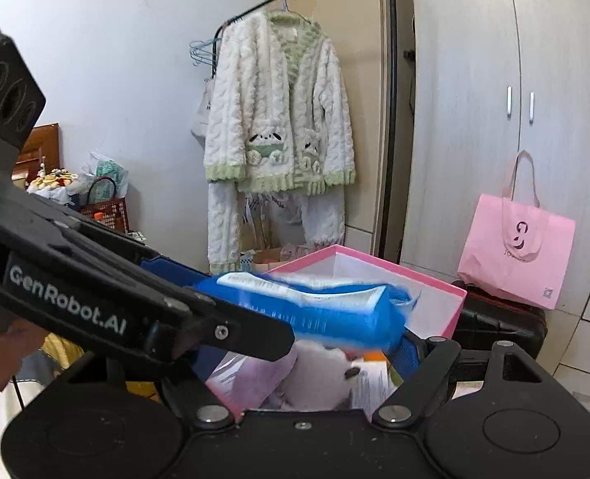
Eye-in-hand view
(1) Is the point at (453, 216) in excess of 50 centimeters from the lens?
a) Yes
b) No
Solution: a)
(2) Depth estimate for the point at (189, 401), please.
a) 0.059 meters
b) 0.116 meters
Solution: a)
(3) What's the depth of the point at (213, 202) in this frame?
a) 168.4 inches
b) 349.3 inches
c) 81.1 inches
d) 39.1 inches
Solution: d)
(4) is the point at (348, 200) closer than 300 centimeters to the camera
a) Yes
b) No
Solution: a)
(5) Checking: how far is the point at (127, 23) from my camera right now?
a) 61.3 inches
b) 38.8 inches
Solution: b)
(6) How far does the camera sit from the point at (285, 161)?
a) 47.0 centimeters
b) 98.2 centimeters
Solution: b)
